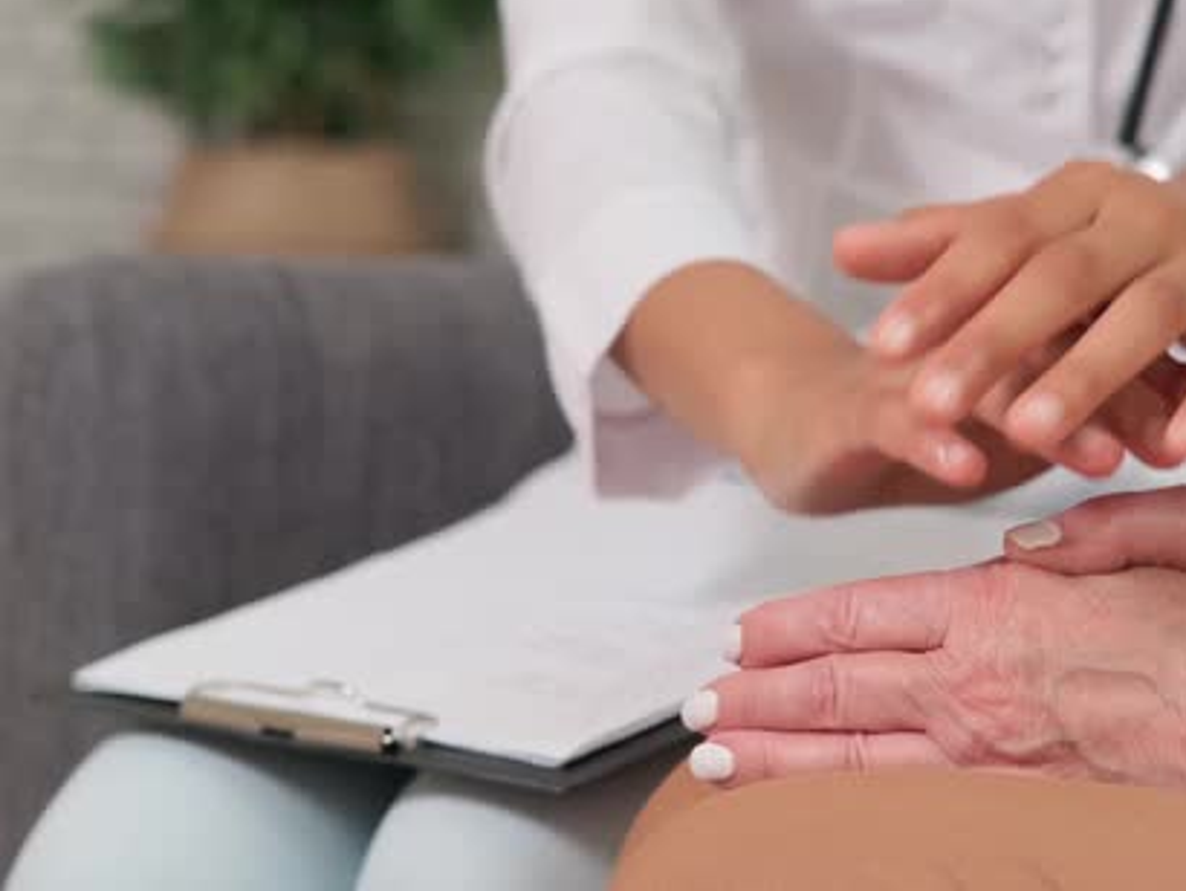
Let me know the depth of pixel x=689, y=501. About 1.170 m.
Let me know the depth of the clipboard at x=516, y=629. About 1.048 m.
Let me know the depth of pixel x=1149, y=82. About 1.211 m.
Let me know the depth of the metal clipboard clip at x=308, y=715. About 0.977 m.
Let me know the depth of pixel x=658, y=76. About 1.178 m.
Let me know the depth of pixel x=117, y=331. About 1.296 m.
